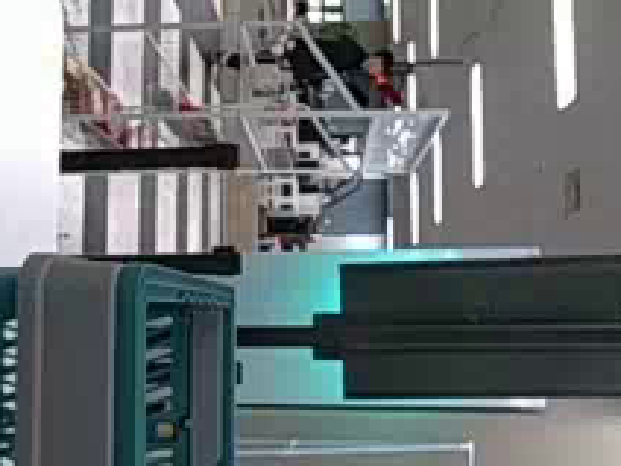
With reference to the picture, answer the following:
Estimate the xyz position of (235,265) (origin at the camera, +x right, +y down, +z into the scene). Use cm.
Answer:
(-21.8, 9.4, 181.2)

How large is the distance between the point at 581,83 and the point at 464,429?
9.850 ft

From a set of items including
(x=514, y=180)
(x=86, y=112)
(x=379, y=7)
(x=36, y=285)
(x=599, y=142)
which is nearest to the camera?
(x=36, y=285)

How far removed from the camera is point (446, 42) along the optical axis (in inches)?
274.29

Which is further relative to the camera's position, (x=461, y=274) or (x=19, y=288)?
(x=461, y=274)

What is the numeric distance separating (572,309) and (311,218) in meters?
6.206

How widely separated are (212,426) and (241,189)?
702.4cm

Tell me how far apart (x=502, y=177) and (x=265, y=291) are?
3.974 metres

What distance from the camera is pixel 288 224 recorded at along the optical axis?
25.329ft

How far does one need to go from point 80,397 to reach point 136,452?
36 millimetres

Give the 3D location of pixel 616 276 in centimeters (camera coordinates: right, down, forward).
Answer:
(72.7, 10.9, 160.1)

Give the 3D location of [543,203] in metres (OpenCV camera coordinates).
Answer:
(1.663, -0.201, 4.815)

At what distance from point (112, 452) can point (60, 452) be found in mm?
24

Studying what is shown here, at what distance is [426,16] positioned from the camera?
23.056 ft

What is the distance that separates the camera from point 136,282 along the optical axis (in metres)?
0.292

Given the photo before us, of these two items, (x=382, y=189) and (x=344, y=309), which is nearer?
(x=344, y=309)

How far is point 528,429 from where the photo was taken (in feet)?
7.246

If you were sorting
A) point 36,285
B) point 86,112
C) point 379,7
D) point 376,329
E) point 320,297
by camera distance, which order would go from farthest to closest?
point 379,7
point 320,297
point 86,112
point 376,329
point 36,285

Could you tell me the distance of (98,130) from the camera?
2018 millimetres

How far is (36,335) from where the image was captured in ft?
0.920

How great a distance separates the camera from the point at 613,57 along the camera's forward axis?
13.083 ft

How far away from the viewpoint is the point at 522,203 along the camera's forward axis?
17.253ft

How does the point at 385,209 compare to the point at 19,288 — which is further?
the point at 385,209
